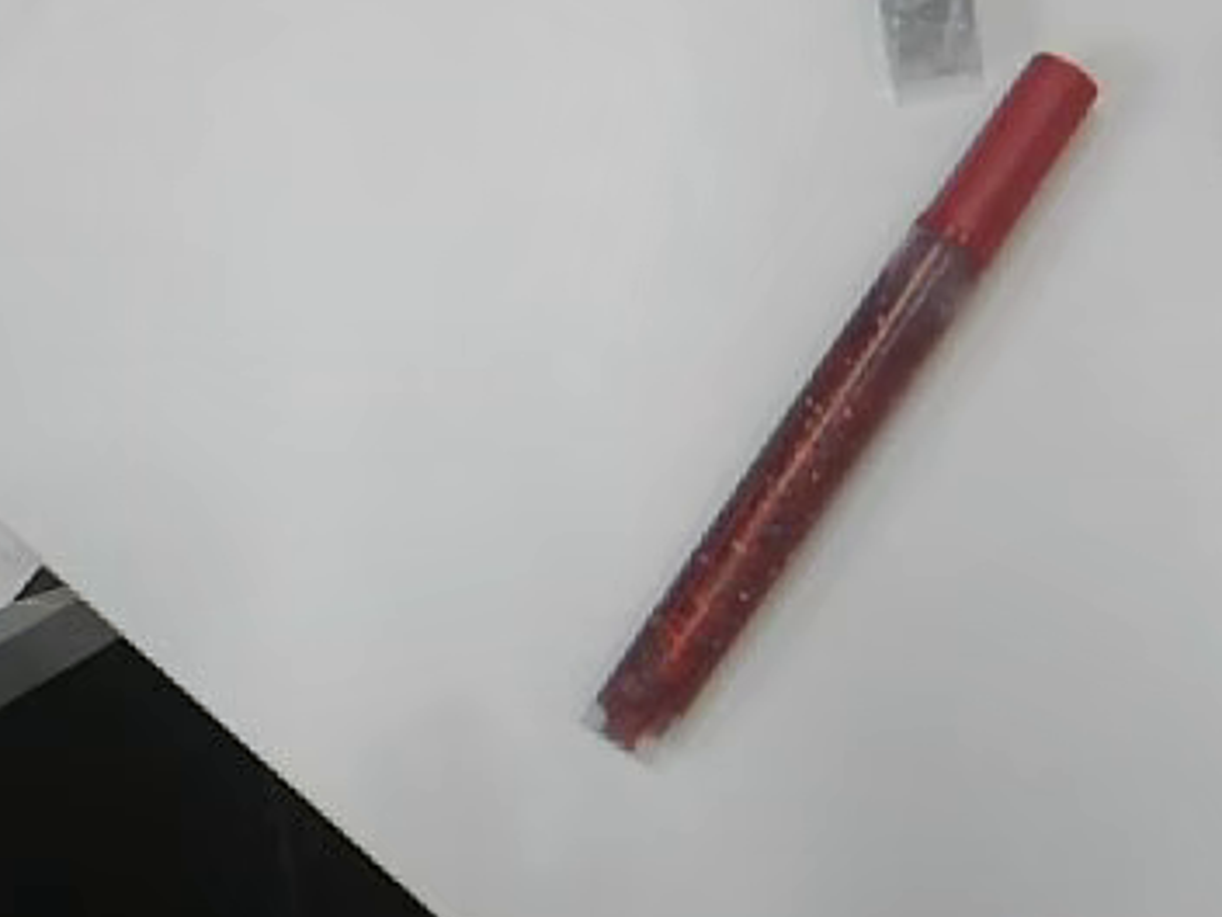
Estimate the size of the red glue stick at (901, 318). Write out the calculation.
Actual span ≈ 13.1 cm
Endpoints: (615, 742), (1075, 63)
Apparent span = sqrt((1075 - 615)^2 + (742 - 63)^2) = 820 px
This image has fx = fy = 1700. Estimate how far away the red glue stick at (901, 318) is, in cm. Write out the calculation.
Distance from the camera = focal length * actual span / apparent span = 1700 * 13.1 / 820 = 27.2 cm
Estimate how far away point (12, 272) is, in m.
0.33
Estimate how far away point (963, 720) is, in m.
0.28
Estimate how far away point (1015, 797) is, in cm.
28.3
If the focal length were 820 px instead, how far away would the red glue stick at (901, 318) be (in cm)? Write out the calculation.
Distance from the camera = focal length * actual span / apparent span = 820 * 13.1 / 820 = 13.1 cm
